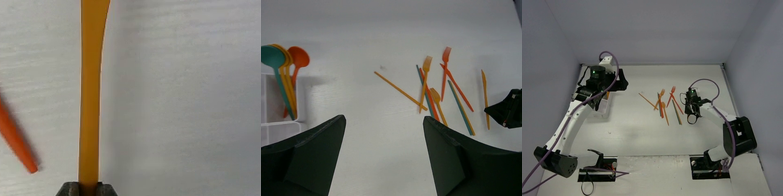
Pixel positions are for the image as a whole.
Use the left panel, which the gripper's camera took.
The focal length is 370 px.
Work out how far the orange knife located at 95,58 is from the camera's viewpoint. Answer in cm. 14.0
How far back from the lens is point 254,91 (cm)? 17.2
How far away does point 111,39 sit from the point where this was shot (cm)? 16.3
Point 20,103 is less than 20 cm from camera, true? Yes.
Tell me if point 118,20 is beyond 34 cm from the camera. No.
